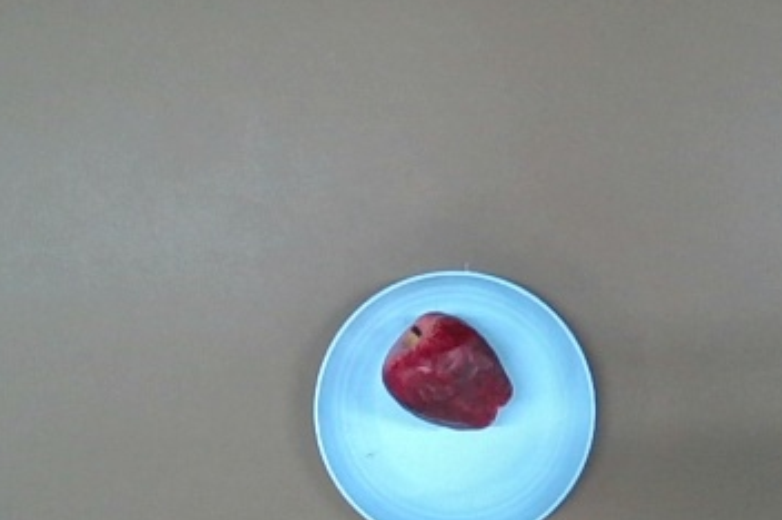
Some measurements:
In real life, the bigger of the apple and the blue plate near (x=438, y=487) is the blue plate.
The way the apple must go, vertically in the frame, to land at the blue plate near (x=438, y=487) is down.
